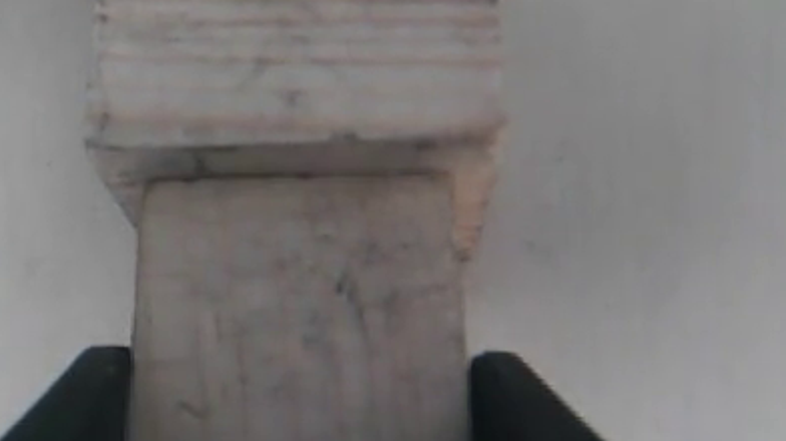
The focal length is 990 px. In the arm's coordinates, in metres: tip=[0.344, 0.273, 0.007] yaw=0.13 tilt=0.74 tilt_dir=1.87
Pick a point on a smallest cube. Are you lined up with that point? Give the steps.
Smallest cube: at (299, 337)
Spot straight below the gripper: (291, 410)
Offset right in the image: about 0.002 m
Offset up in the image: about 0.007 m
Image right, in the arm's axes = (cos(yaw), sin(yaw)) = (cos(0.13), sin(0.13)) = (0.992, 0.130)
Image up, in the arm's axes = (-sin(yaw), cos(yaw)) = (-0.130, 0.992)
Move = offset right * image right + offset up * image up = 0.002 * (0.992, 0.130) + 0.007 * (-0.130, 0.992) = (0.001, 0.007) m
New position = tip + move = (0.344, 0.273) + (0.001, 0.007) = (0.345, 0.280) m
Distance to move = sqrt(0.001^2 + 0.007^2) = 0.007 m
Lined up (within 0.02 m)? 0.007 < 0.02, so yes
